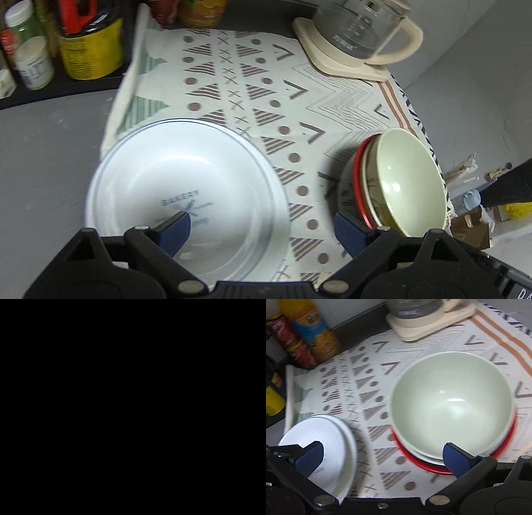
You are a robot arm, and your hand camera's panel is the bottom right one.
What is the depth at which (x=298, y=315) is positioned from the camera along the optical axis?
40.5 centimetres

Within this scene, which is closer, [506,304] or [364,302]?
[364,302]

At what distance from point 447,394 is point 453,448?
0.186 meters

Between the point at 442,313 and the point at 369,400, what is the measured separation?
287mm

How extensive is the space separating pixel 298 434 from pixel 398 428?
0.259 metres

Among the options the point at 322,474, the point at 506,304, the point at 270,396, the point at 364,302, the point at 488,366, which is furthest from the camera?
the point at 506,304

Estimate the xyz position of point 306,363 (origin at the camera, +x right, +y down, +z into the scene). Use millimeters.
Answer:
(-276, -130, 529)

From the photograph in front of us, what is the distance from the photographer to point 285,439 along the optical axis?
0.370 meters

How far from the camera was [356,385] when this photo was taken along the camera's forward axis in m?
0.441

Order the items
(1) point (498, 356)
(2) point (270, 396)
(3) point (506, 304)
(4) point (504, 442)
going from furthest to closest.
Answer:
(3) point (506, 304) → (2) point (270, 396) → (1) point (498, 356) → (4) point (504, 442)

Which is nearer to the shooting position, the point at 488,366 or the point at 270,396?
the point at 488,366

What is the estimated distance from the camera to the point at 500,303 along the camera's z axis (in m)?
0.703

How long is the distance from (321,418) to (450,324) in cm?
37.4

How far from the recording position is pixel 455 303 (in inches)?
16.76

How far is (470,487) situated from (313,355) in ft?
1.859

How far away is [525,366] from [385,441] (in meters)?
0.314

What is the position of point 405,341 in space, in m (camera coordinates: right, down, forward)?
(0.018, -0.165, 0.474)

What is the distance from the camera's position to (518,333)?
0.381m

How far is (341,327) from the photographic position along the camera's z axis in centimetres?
55.1

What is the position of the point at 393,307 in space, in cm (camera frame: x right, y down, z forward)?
(-1.1, -24.1, 43.3)

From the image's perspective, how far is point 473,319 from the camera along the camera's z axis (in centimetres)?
45.4

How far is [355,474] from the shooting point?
28.4cm

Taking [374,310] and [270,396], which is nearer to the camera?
[270,396]
